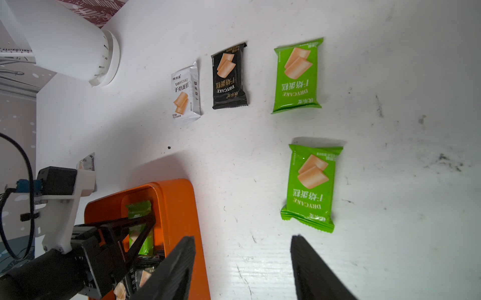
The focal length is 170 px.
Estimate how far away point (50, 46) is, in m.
0.28
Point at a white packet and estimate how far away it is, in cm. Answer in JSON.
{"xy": [186, 93], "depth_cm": 25.7}
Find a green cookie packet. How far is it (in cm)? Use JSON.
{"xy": [296, 84], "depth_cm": 18.8}
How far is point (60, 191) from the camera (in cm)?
18.2
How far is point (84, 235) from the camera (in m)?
0.20
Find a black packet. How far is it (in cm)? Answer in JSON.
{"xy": [229, 95], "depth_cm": 22.2}
